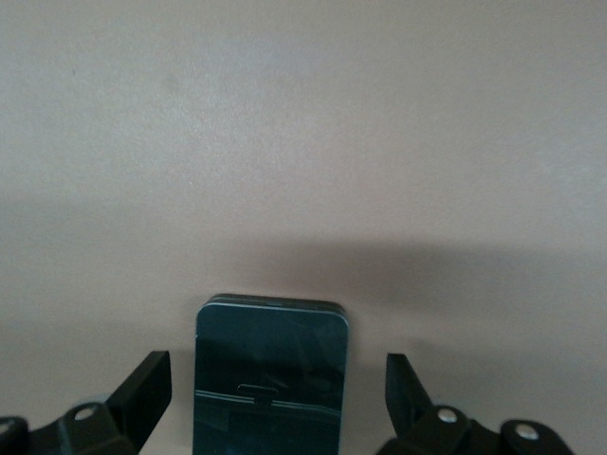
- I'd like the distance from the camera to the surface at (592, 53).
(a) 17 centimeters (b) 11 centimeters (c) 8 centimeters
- a
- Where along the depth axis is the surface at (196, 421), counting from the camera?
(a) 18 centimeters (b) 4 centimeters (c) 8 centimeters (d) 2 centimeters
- a
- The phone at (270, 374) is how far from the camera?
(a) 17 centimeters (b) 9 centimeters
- a
